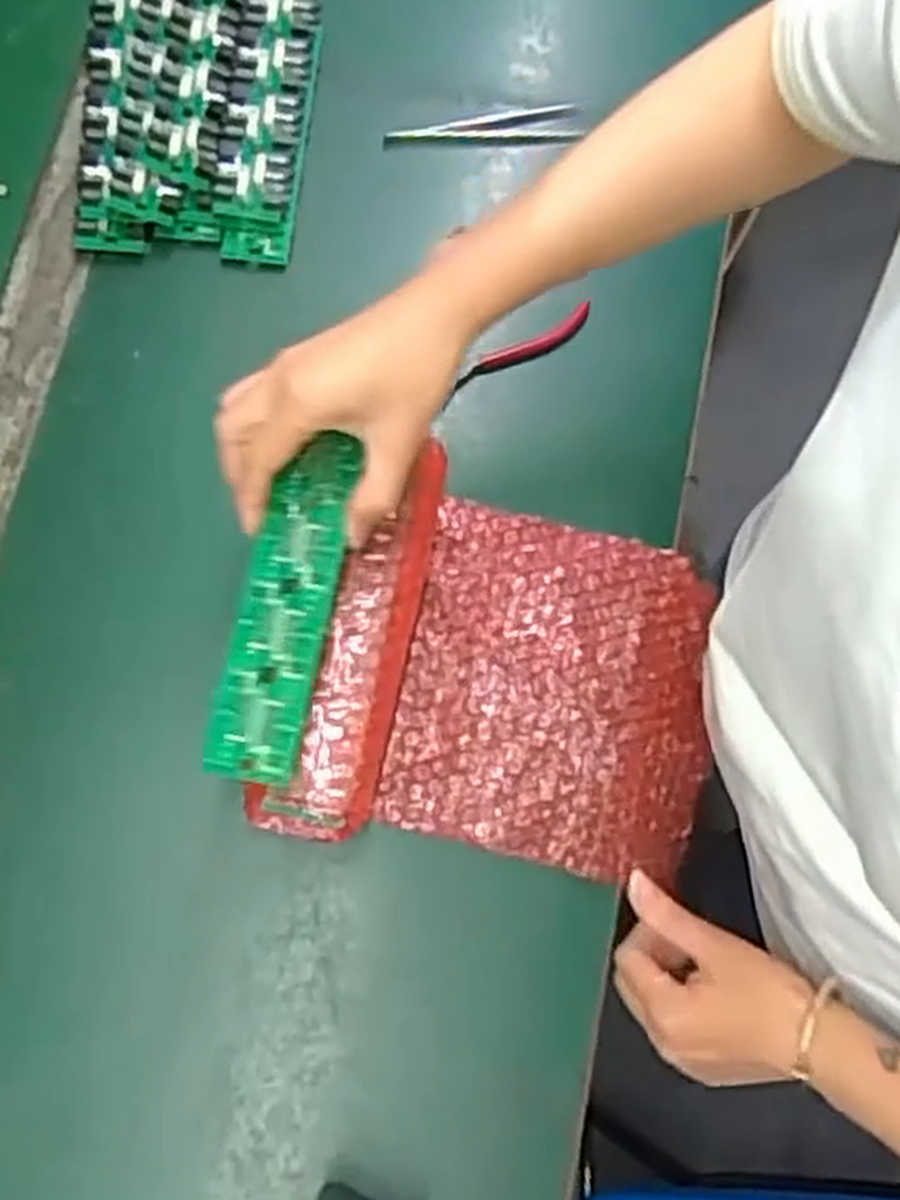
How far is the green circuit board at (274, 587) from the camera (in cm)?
48.6
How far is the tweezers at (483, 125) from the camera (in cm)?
69.2
